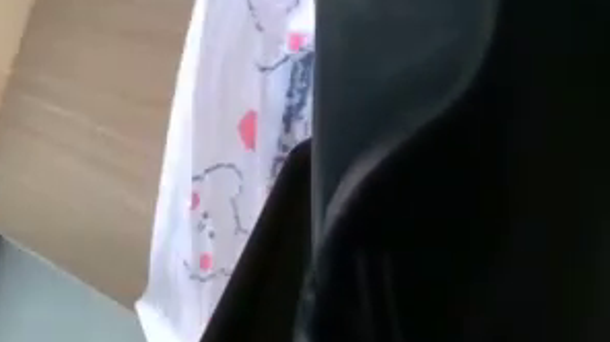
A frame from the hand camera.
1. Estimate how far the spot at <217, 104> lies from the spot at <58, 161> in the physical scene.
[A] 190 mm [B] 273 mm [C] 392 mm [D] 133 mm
[B] 273 mm
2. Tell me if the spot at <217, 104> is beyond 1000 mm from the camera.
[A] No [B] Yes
[A] No
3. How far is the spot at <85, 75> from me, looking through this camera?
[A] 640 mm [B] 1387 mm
[A] 640 mm
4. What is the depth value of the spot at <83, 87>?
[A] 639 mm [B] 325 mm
[A] 639 mm
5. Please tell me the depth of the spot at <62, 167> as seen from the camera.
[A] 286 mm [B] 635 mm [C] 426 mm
[B] 635 mm
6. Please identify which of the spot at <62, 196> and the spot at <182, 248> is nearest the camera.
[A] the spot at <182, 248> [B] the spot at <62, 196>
[A] the spot at <182, 248>
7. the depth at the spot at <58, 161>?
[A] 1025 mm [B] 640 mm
[B] 640 mm
